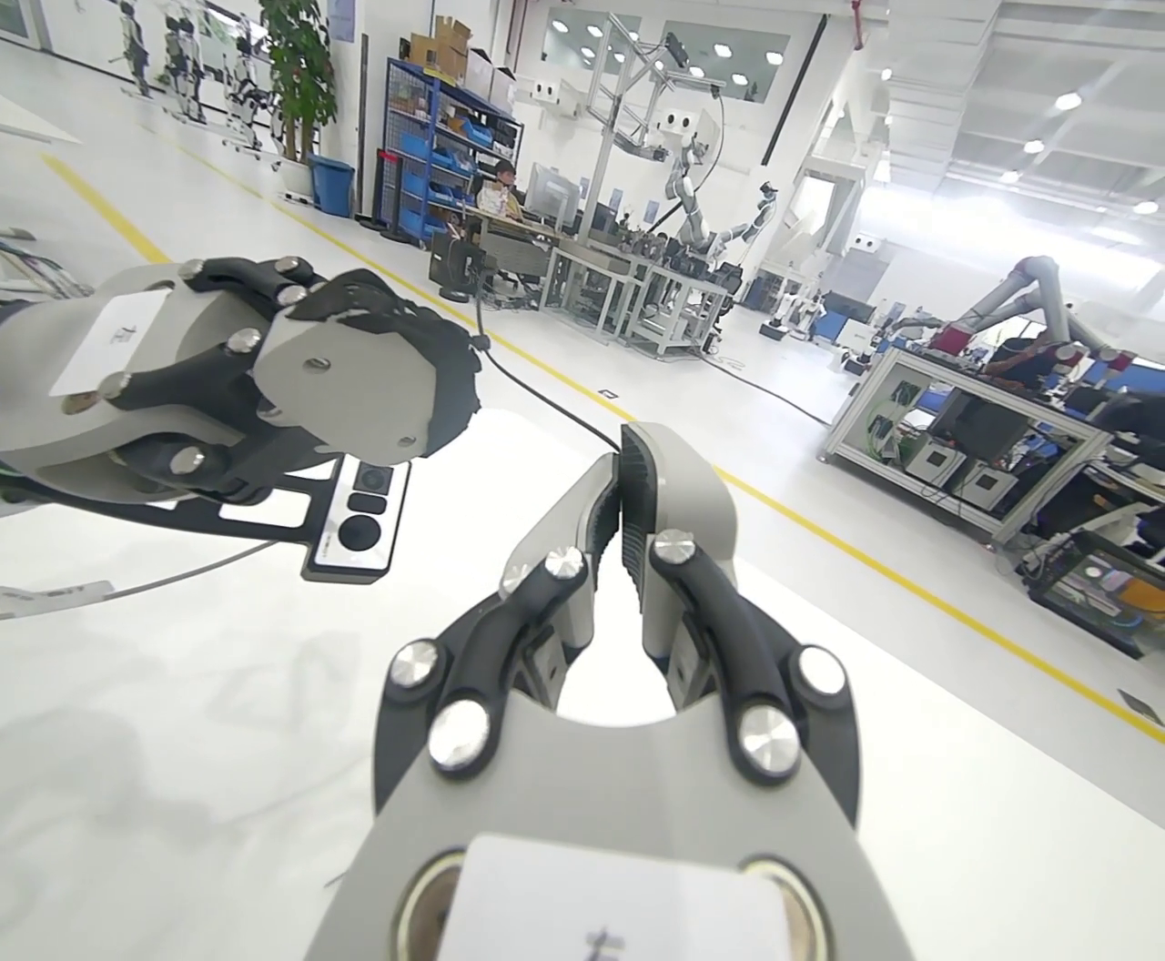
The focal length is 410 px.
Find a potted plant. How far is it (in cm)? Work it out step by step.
Position in the image: (297, 28)
Edges: (276, 99), (335, 92)
Size in the image = sqrt((335 - 276)**2 + (99 - 92)**2) = 59 px
Real size ~ 54.3 cm
Distance = focal length * real size / size in the image = 410 * 54.3 / 59 = 377.3 cm
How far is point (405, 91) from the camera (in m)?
3.862
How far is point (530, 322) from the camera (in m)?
3.727
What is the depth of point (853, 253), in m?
5.646
